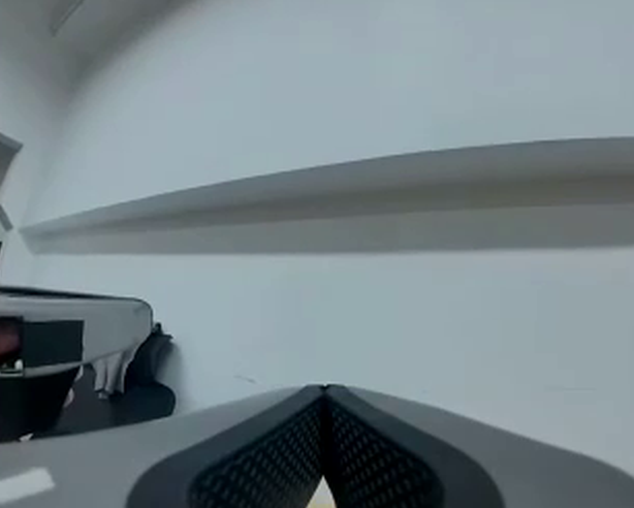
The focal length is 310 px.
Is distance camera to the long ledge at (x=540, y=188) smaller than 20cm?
no
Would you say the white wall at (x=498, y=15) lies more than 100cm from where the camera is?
no
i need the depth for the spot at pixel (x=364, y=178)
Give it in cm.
70.6cm
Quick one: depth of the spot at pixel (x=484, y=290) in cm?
60.4cm
